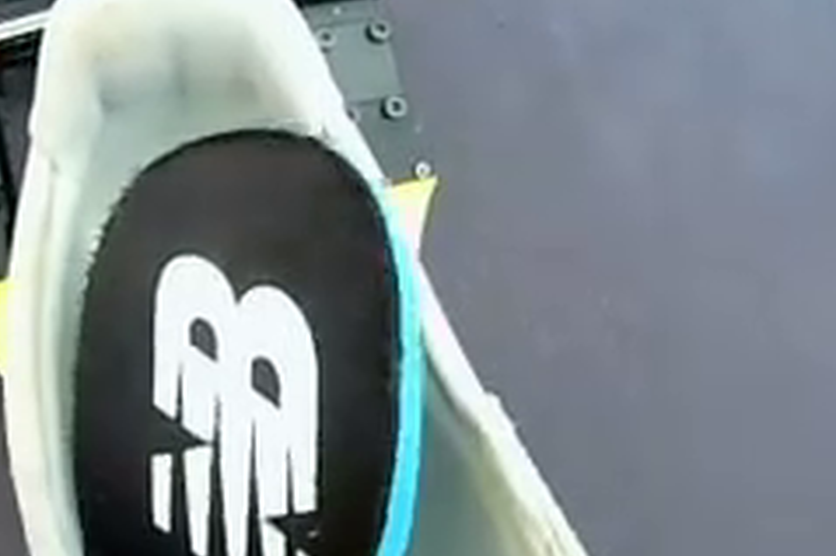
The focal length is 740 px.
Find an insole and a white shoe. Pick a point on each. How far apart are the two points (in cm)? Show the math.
Insole: pixel (250, 309), depth ≈ 11.7 cm
White shoe: pixel (173, 47), depth ≈ 11.3 cm
Gap in the image plane ≈ 4.5 cm
Depth gap = 11.7 - 11.3 = 0.4 cm
Distance = sqrt(gap in the image plane^2 + depth gap^2) = sqrt(4.5^2 + 0.4^2) = 4.5 cm
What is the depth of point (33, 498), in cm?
11.0
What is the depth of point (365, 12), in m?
0.174
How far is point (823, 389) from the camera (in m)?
0.236
